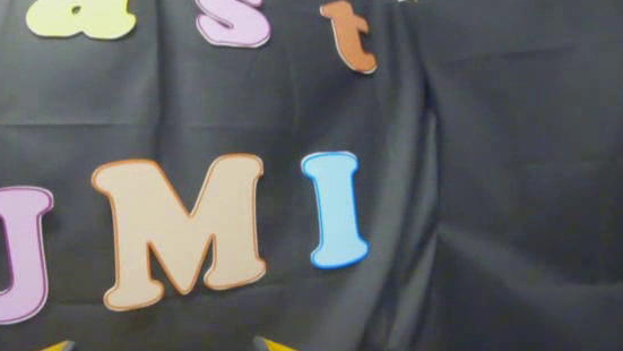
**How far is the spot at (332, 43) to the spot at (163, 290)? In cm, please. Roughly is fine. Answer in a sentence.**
Measured point to point, the spot at (332, 43) and the spot at (163, 290) are 86 cm apart.

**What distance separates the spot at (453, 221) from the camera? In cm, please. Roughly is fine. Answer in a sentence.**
From where the picture was taken, the spot at (453, 221) is about 107 cm away.

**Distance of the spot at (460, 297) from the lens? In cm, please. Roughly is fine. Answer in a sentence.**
The distance between the camera and the spot at (460, 297) comes out to 98 cm.

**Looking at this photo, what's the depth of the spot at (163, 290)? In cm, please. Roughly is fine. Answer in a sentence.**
The z-distance from the camera to the spot at (163, 290) is 57 cm.

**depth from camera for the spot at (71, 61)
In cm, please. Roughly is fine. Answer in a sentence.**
The depth of the spot at (71, 61) is 55 cm.

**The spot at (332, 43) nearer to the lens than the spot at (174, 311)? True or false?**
False.

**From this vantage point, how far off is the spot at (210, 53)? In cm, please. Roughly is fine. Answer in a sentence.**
In camera coordinates, the spot at (210, 53) has a depth of 74 cm.

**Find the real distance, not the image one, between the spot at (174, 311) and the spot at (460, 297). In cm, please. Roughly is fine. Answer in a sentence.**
The straight-line distance between the spot at (174, 311) and the spot at (460, 297) is 81 cm.

